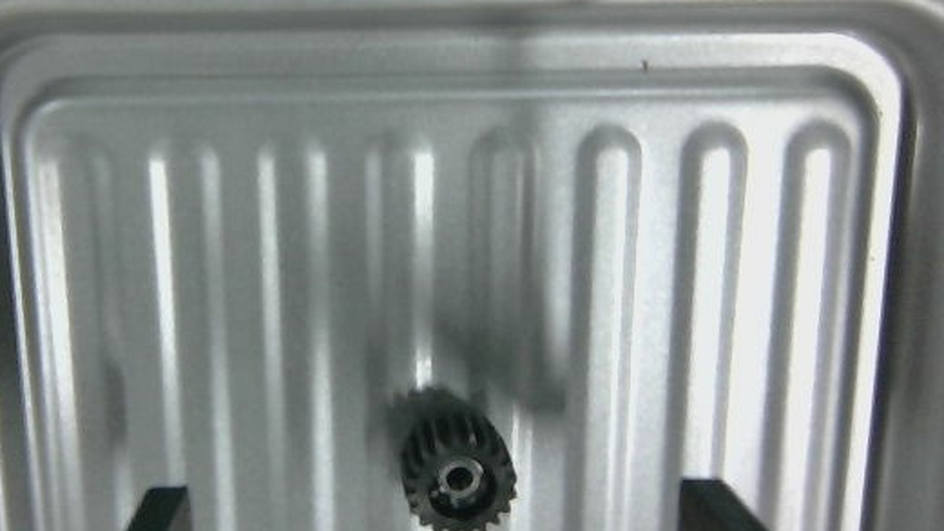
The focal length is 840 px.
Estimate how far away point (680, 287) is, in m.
0.167
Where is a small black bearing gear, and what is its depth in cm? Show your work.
Location: (459, 473)
Opposite edges: (435, 409), (475, 530)
Size in the image = √((475 − 435)² + (530 − 409)²) = 127 px
Actual size ≈ 2.3 cm
Distance from the camera = focal length × actual size / size in the image = 840 × 2.3 / 127 = 15.2 cm
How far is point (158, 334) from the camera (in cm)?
16.5
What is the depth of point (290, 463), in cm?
17.0
